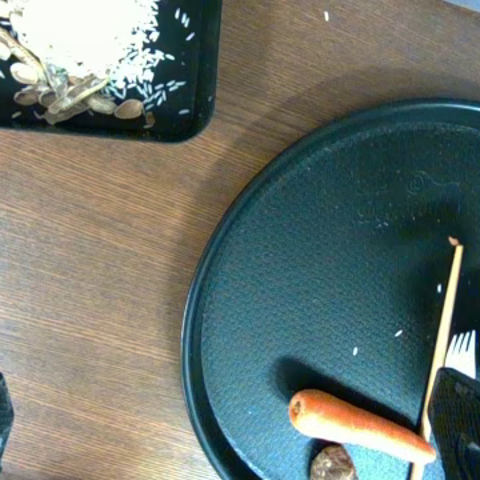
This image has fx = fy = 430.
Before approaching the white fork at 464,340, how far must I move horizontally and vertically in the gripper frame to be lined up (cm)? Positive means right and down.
[19.7, 15.6]

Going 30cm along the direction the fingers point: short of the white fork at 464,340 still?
Nope

